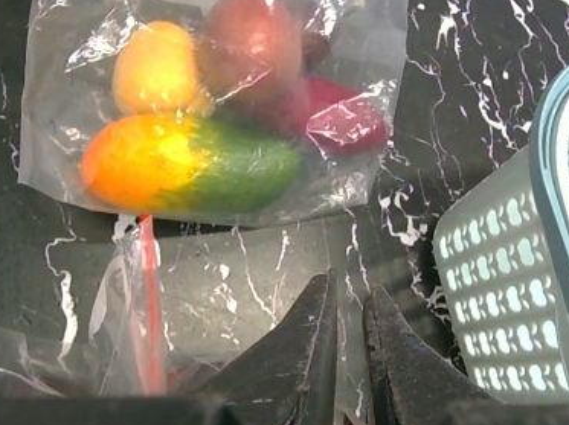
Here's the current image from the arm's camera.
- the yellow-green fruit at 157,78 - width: 1.6 inches
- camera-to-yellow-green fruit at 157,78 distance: 12.3 inches
